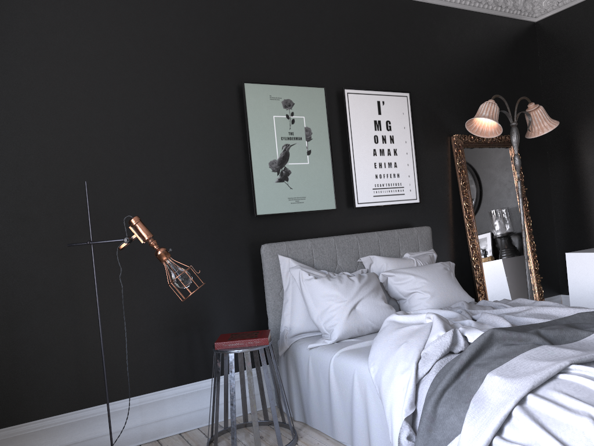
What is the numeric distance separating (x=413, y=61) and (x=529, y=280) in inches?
92.6

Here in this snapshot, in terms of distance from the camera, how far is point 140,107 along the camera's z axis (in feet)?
12.2

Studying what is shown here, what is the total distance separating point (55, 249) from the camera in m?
3.41

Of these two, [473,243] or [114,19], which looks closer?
[114,19]

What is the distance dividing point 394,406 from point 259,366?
1318 millimetres

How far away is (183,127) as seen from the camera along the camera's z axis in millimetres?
3866

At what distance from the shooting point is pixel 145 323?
367cm

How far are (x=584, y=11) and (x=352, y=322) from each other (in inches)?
176

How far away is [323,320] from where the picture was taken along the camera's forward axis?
366cm

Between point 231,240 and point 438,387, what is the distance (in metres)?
2.13

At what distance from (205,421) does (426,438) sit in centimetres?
207

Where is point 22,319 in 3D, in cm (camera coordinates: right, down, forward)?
(-176, 55, 330)

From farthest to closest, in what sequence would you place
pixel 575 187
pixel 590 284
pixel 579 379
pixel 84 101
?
pixel 575 187
pixel 590 284
pixel 84 101
pixel 579 379

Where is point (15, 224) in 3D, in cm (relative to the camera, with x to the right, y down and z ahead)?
(-180, -6, 330)

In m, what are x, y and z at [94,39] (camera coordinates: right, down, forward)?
(-1.41, -1.35, 3.58)

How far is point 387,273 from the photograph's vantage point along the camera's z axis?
4.13 m

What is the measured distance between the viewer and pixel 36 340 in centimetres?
333

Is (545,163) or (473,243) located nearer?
(473,243)

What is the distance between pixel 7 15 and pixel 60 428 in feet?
8.85

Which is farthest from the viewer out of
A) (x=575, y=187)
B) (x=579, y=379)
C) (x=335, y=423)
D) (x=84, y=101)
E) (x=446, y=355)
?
(x=575, y=187)

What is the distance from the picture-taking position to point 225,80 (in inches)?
160

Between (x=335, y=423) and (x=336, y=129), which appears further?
(x=336, y=129)

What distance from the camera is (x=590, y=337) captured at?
2551 mm
